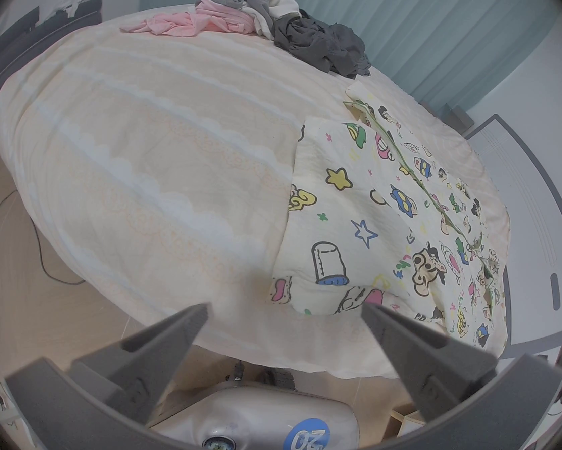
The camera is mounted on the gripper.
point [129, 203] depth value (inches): 4
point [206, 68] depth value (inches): 7
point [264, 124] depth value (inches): 6
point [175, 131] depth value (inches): 5
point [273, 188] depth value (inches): 5
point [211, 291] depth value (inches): 4
